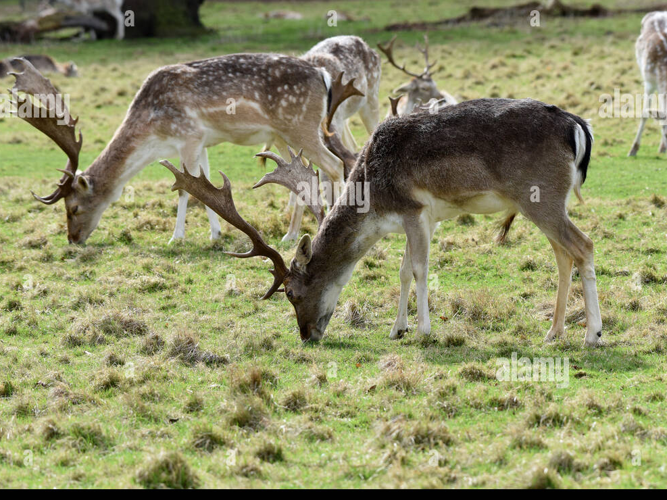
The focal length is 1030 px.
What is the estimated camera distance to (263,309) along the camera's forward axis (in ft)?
28.6

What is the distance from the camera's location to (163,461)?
545 centimetres

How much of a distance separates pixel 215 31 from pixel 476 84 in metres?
13.1

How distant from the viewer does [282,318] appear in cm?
847

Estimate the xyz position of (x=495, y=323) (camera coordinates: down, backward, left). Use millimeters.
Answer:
(577, -8110, -1271)

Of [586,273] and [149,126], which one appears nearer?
[586,273]

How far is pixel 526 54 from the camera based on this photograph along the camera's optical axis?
23512 millimetres

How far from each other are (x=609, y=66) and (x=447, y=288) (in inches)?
525

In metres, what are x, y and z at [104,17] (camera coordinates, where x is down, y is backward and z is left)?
(-7.15, -31.43, 7.04)

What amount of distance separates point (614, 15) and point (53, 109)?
24.3 metres

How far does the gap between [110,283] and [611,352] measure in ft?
15.1

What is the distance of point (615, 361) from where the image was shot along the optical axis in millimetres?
7059

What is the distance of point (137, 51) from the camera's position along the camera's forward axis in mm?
27366

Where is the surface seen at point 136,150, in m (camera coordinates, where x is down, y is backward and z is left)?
(-1.01, -10.38, 1.99)

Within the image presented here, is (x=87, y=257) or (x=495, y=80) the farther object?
(x=495, y=80)

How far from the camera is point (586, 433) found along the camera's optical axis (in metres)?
5.85

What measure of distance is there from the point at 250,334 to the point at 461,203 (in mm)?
1925

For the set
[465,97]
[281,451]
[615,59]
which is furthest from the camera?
[615,59]

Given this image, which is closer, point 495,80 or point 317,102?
point 317,102

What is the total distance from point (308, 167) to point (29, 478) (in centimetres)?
377

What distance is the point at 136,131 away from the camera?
10.4 m

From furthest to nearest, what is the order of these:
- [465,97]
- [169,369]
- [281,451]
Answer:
[465,97] → [169,369] → [281,451]

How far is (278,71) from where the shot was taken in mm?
10585
